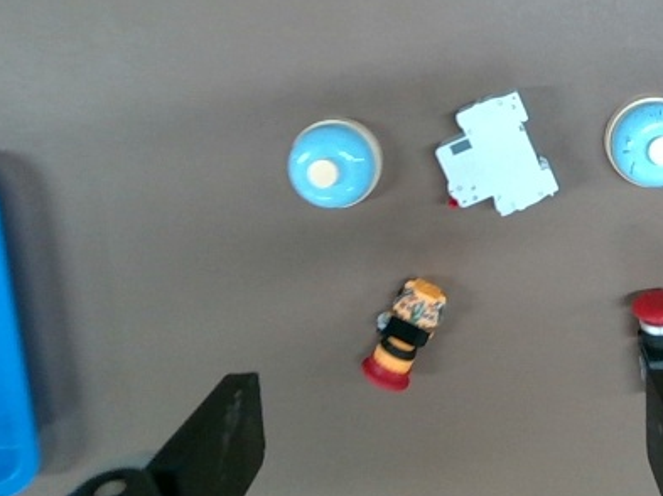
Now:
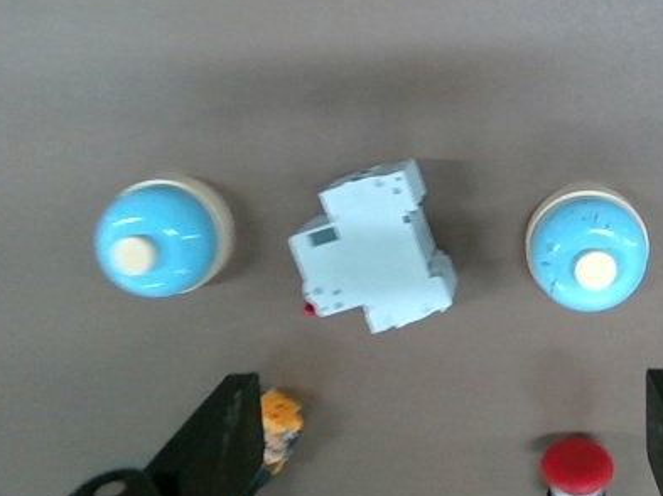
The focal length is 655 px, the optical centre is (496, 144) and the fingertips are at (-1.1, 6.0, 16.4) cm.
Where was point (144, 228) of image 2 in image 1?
[325, 154]
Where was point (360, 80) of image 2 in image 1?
[472, 32]
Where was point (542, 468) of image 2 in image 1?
[632, 311]
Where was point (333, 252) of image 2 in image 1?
[468, 158]
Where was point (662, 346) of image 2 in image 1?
out of view
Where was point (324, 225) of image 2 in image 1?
[461, 138]
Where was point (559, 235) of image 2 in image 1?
[632, 131]
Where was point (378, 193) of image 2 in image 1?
[500, 109]
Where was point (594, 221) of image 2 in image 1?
[659, 117]
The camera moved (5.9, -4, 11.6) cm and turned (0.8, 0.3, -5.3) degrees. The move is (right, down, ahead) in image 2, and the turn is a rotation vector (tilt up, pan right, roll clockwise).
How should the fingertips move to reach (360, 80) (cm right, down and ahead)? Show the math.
In image 1: (472, 32)
Lens distortion: small
Corrected for the turn = (472, 32) rotated by (-0.8, -0.3, 5.3) degrees = (479, 39)
Disparity in x = 479 - 360 = 119 px
Pixels from centre = 479 - 496 = -17 px
Depth = (focal length * move right - pixels from centre * move ahead) / disparity = (655 * 5.9 - (-17) * 11.6) / 119 = (3864.5 - (-197.2)) / 119 = 4061.7 / 119 = 34.1 cm
Right of the camera = (x - centre x) * depth / focal length = (360 - 496) * 34.1 / 655 = -7.1 cm
Down from the camera = (y - centre y) * depth / focal length = (80 - 144) * 34.1 / 655 = -3.3 cm
From the fingertips = (right, down, depth) - fingertips = (-7.1, -3.3, 34.1) - (-1.1, 6.0, 16.4) = (-6.0, -9.3, 17.7) cm
Is that point where the fingertips would close? no
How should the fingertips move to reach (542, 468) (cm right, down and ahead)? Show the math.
In image 1: (632, 311)
Lens distortion: small
Corrected for the turn = (632, 311) rotated by (-0.8, -0.3, 5.3) degrees = (612, 332)
Disparity in y = 332 - 468 = -136 px
Pixels from centre = 332 - 144 = 188 px
Depth = (focal length * move down - pixels from centre * move ahead) / disparity = (655 * (-4) - 188 * 11.6) / (-136) = (-2620 - 2180.8) / (-136) = -4800.8 / (-136) = 35.3 cm
Right of the camera = (x - centre x) * depth / focal length = (542 - 496) * 35.3 / 655 = 2.5 cm
Down from the camera = (y - centre y) * depth / focal length = (468 - 144) * 35.3 / 655 = 17.5 cm
From the fingertips = (right, down, depth) - fingertips = (2.5, 17.5, 35.3) - (-1.1, 6.0, 16.4) = (3.6, 11.5, 18.9) cm
Is that point where the fingertips would close? no
